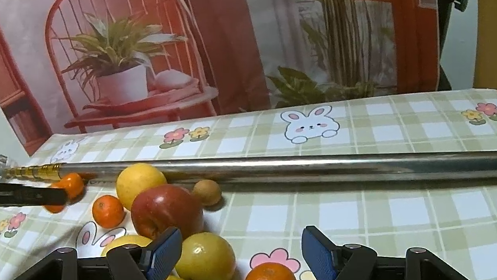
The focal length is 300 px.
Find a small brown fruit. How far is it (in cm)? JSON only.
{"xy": [207, 192], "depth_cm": 29.1}
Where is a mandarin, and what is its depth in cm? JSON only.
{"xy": [107, 211], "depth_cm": 29.7}
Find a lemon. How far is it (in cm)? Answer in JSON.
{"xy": [139, 180], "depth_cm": 28.9}
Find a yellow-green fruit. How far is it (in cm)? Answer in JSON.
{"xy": [204, 260], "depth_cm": 20.3}
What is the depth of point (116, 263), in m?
0.085
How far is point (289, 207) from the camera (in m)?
0.273
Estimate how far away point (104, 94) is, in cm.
67.2
